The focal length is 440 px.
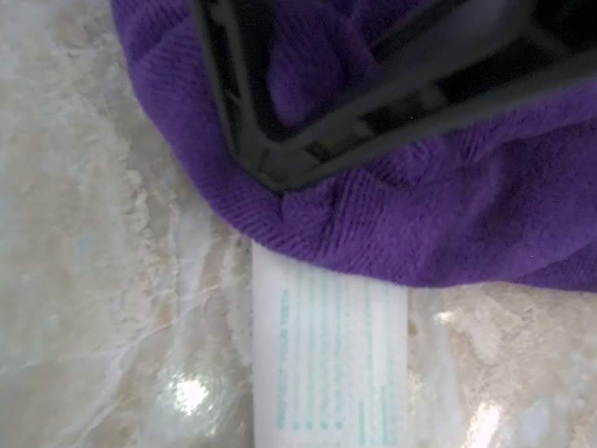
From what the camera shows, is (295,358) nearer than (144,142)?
Yes

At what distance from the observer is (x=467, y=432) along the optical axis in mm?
104

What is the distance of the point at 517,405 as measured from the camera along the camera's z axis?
0.107m

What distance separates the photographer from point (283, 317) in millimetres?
88

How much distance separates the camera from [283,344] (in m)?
0.086

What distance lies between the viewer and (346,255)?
0.086m

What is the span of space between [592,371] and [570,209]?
0.047m

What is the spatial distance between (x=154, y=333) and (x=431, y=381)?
0.069 meters

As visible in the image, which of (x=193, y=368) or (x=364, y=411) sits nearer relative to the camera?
(x=364, y=411)

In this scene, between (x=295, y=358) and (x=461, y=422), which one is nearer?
(x=295, y=358)

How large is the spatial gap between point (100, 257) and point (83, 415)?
0.112 feet

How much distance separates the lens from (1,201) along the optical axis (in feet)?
0.375

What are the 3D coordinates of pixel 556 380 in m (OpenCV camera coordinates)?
(0.071, 0.040, 0.111)

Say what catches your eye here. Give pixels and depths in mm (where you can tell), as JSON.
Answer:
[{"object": "purple cloth", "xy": [429, 212]}, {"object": "white toothpaste tube", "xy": [331, 414], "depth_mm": 79}]

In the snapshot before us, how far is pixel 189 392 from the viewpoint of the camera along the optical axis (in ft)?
0.335

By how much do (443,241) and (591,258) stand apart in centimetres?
4.7

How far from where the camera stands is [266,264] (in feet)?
0.312

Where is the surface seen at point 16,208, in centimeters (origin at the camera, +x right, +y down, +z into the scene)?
(-6.8, -0.3, 11.4)
